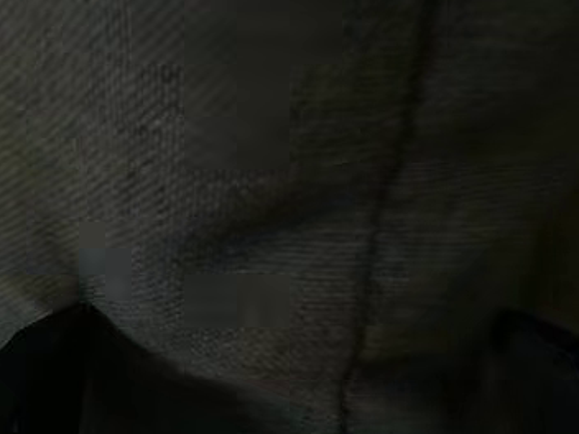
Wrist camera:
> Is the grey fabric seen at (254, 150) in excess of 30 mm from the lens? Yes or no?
Yes.
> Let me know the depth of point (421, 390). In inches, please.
~4.0 in.
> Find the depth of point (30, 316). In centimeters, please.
~10.1 cm.
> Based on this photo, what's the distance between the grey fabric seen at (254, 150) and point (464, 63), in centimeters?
~2.3 cm.
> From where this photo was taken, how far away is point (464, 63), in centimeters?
~6.8 cm.
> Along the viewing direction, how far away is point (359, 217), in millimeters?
~76 mm.
